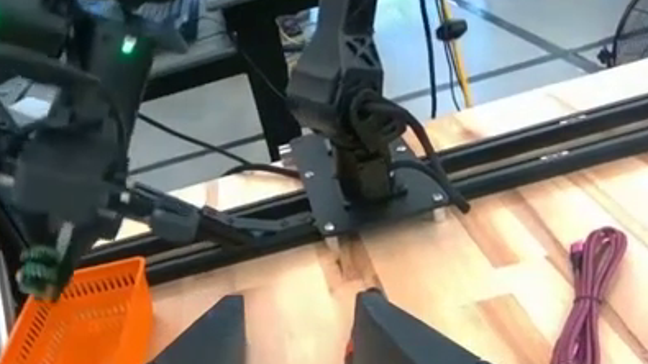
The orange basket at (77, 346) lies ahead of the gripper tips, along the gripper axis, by 0.327 metres.
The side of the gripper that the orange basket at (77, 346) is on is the left.
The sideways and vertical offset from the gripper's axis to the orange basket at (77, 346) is 0.175 metres to the left and 0.226 metres down.
